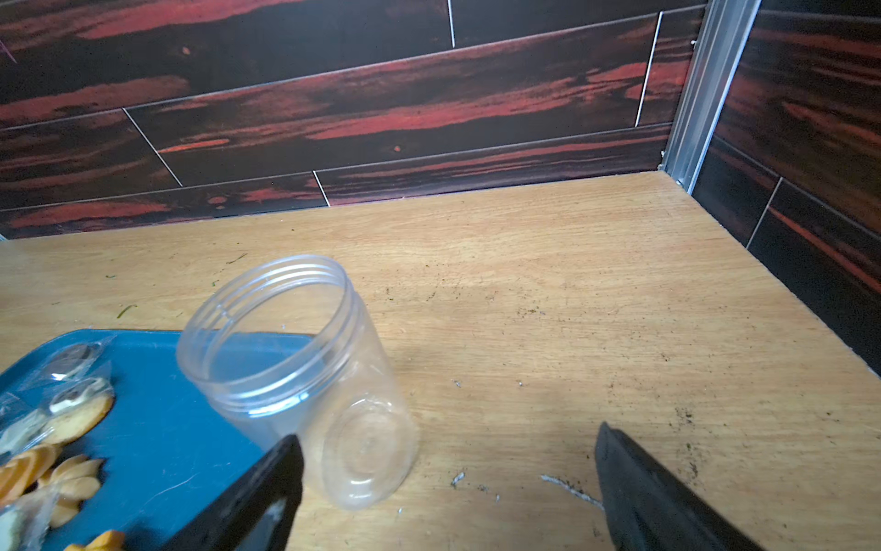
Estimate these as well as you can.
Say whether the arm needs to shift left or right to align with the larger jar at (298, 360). Should be left.
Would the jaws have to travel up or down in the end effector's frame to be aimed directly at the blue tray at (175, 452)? It's down in the gripper's frame.
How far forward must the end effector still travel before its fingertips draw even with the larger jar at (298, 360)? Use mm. Approximately 17 millimeters.
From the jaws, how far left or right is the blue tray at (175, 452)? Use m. About 0.18 meters left, I think.
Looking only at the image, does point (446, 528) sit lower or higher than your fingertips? In the image, point (446, 528) appears lower than the fingertips.
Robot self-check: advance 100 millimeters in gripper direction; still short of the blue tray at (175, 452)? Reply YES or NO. NO
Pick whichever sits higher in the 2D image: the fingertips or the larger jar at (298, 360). In the 2D image, the larger jar at (298, 360) appears higher than the fingertips.
